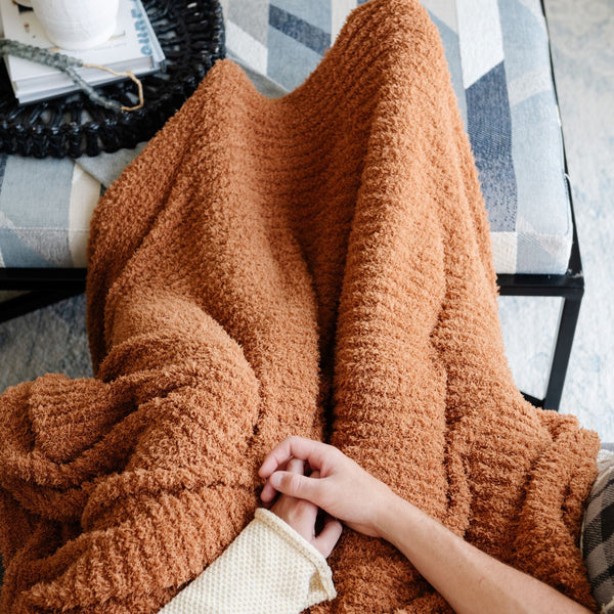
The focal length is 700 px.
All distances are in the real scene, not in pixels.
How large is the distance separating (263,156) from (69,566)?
60 cm

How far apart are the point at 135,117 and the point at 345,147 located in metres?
0.31

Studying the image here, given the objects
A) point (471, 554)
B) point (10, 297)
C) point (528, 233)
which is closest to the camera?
point (471, 554)

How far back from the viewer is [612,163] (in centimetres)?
158

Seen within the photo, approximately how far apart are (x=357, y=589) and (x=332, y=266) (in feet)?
1.30

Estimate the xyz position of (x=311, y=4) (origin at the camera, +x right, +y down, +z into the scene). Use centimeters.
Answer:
(1, -52, 121)

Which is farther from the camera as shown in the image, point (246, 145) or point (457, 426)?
point (246, 145)

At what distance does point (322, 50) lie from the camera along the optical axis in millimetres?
1172

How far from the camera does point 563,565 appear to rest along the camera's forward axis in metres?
0.65

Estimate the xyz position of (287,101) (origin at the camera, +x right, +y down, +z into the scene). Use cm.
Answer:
(-3, -31, 107)

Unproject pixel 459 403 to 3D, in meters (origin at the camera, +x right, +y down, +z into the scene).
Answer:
(0.17, 0.11, 0.78)

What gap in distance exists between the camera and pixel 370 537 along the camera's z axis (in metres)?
0.70

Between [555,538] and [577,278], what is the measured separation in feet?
1.54

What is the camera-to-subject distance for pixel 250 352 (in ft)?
2.62

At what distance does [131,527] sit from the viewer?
2.13 feet

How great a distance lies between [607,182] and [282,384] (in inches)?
43.2

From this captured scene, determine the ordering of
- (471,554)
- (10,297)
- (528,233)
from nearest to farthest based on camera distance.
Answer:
1. (471,554)
2. (528,233)
3. (10,297)

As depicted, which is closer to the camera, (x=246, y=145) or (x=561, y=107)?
(x=246, y=145)

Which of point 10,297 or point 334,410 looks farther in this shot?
point 10,297

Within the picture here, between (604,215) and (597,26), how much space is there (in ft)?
1.98

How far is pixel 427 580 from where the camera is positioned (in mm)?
685

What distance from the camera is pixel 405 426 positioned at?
0.74m

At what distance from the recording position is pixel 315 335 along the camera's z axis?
84 centimetres
